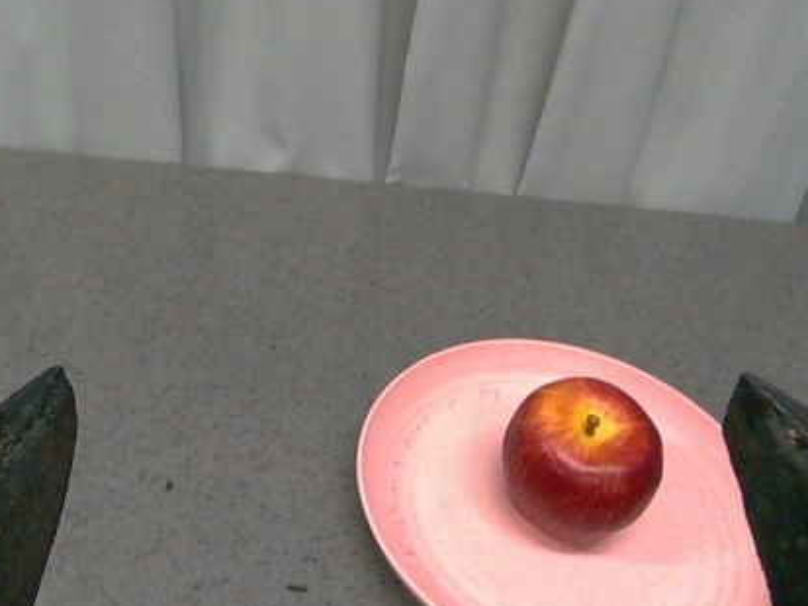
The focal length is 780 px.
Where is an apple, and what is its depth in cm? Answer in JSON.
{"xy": [582, 446], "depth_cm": 38.6}
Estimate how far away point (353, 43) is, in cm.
68.9
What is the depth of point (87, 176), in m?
0.741
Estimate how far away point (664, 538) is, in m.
0.421
